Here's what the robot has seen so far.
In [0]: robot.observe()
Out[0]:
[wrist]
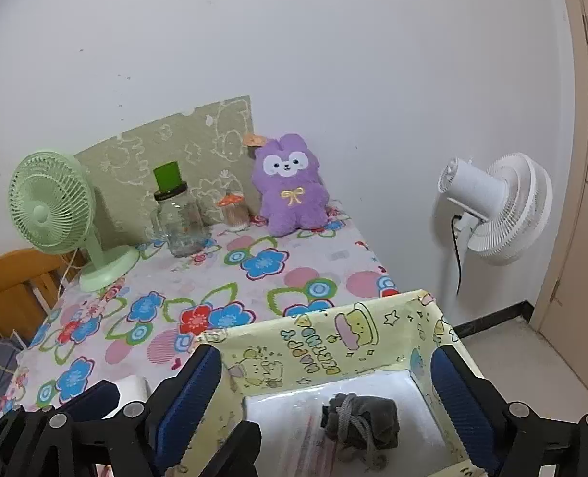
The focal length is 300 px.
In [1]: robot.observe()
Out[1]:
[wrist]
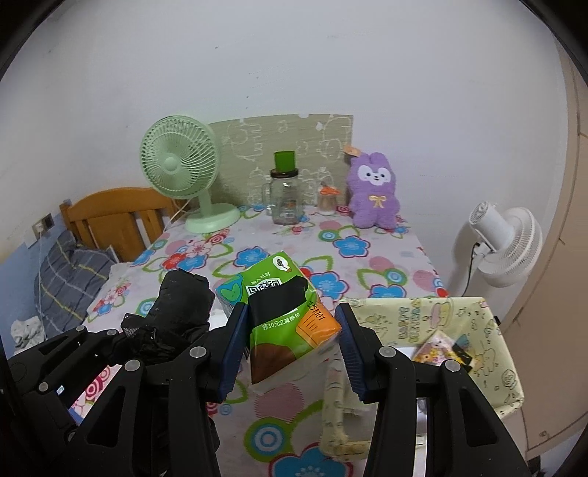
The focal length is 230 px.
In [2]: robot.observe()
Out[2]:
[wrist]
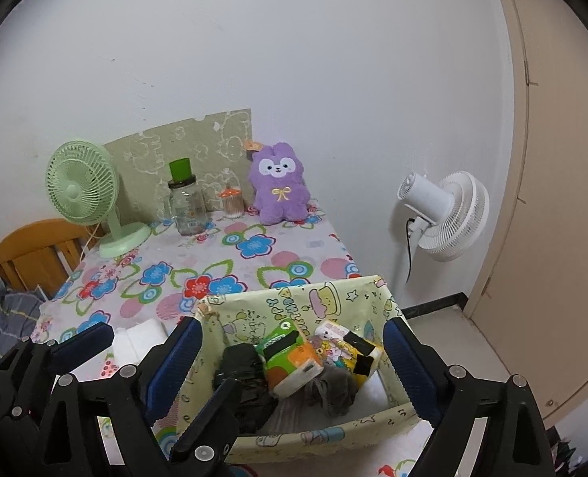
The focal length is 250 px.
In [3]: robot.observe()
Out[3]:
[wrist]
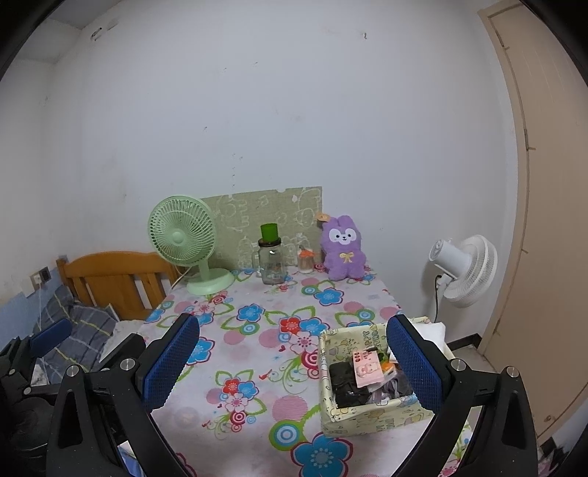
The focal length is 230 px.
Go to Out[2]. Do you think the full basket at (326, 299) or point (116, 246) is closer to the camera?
The full basket at (326, 299)
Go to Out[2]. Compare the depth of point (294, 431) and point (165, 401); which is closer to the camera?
Point (165, 401)
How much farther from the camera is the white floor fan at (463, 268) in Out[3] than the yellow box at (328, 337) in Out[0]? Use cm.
41 cm
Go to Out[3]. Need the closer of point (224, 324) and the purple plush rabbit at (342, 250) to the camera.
Point (224, 324)
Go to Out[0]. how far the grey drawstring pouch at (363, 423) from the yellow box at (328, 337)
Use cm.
8 cm
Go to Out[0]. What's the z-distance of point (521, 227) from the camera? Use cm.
47 cm
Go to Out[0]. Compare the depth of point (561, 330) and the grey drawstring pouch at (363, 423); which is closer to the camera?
The grey drawstring pouch at (363, 423)
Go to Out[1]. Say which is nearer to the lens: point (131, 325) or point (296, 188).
Point (131, 325)
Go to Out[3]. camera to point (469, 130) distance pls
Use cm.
64 cm
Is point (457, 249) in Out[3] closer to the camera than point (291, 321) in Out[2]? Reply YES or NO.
NO
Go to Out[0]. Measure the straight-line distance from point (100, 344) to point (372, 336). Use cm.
41 cm
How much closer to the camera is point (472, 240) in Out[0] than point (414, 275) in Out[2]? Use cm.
36 cm
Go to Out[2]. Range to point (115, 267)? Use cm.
48 cm
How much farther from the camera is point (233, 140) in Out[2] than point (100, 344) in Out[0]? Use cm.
25 cm
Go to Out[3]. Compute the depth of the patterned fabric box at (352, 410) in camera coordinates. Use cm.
20 cm
